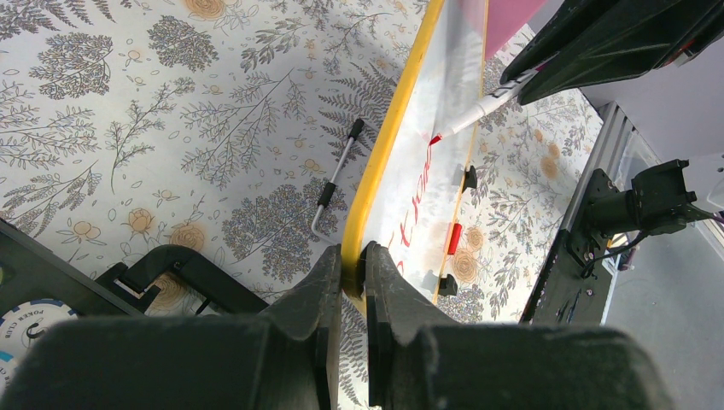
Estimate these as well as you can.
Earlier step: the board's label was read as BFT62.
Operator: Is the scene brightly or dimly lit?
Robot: Brightly lit
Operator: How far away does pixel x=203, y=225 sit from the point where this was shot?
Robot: roughly 322mm
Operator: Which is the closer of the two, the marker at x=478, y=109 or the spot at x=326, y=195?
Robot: the marker
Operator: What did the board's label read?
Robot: BFT62
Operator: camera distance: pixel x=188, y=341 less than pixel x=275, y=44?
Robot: yes
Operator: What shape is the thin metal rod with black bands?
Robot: It is a long, mostly straight rod with a bend at one end.
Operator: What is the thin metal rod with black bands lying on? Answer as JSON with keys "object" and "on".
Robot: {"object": "thin metal rod with black bands", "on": "plant-patterned table surface"}
